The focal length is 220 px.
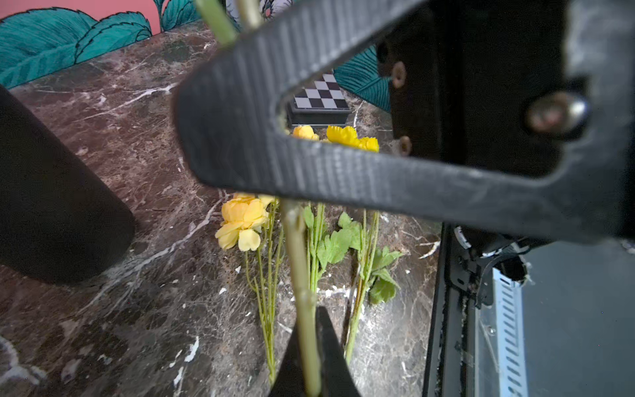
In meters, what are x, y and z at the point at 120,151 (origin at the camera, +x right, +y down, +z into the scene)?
(-0.287, -0.058, 0.333)

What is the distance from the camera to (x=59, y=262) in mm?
203

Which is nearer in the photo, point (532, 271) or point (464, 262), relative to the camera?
point (464, 262)

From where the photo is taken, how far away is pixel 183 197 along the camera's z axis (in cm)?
31.8

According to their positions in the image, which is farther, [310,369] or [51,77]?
[51,77]

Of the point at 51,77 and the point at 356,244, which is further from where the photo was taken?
the point at 51,77

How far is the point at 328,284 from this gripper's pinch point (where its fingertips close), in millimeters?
216

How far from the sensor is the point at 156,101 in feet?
1.312

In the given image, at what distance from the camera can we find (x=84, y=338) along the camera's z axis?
0.218 metres

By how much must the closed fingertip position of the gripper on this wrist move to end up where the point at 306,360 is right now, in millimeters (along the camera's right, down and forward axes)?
(-2, -6, -33)

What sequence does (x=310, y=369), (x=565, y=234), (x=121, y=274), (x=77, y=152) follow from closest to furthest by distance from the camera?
(x=565, y=234), (x=310, y=369), (x=121, y=274), (x=77, y=152)

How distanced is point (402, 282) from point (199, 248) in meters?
0.286

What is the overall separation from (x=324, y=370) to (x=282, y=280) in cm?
23.8

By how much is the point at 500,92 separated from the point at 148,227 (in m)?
0.351

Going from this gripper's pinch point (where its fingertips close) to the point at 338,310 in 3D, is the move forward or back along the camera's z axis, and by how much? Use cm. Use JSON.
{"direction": "forward", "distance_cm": 19.0}

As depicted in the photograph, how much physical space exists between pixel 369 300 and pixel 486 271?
0.209 meters

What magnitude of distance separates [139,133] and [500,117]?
44.8 cm

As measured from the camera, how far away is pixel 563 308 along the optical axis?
1.175 ft

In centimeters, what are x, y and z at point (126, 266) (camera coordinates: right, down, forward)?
(-21.5, 8.0, 25.7)

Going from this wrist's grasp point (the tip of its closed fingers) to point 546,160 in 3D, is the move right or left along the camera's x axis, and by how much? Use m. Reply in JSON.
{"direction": "right", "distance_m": 0.041}

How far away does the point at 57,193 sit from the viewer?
174 millimetres

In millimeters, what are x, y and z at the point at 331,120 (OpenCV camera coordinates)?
(41, -138, 455)

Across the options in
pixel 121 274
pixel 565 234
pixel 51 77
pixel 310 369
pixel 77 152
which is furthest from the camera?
pixel 51 77

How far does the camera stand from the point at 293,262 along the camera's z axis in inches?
2.28

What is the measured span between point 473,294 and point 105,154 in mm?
573

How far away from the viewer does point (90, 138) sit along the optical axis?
0.333 metres

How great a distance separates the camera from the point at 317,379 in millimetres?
61
